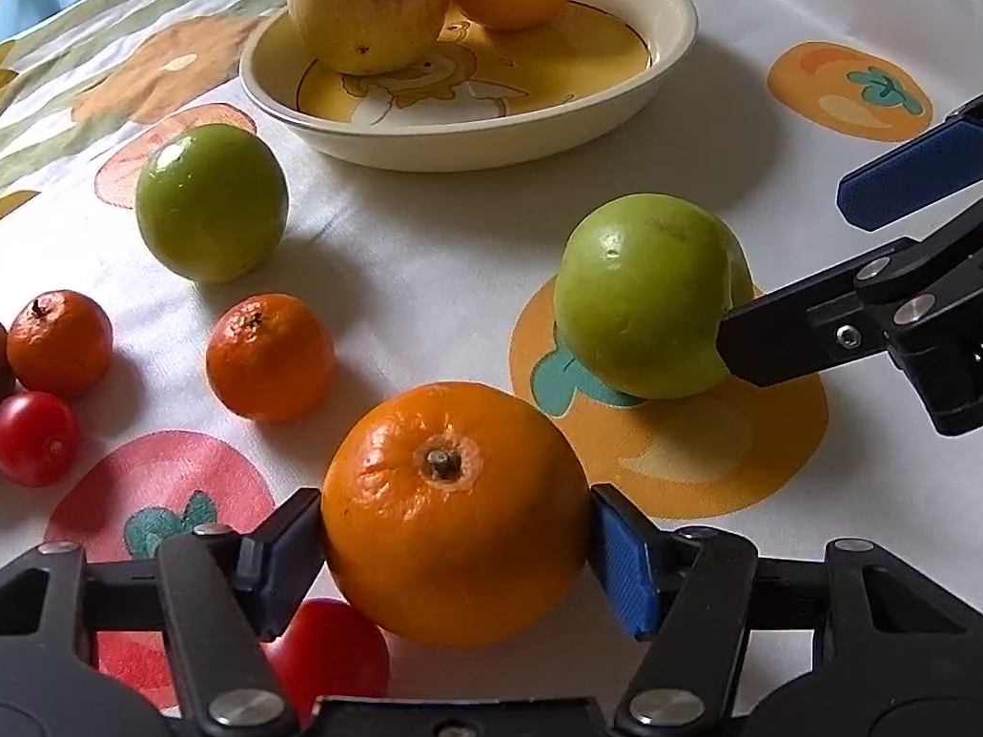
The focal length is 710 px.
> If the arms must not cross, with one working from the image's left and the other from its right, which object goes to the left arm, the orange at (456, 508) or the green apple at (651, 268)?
the orange
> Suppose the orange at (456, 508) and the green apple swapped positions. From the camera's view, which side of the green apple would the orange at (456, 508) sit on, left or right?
right
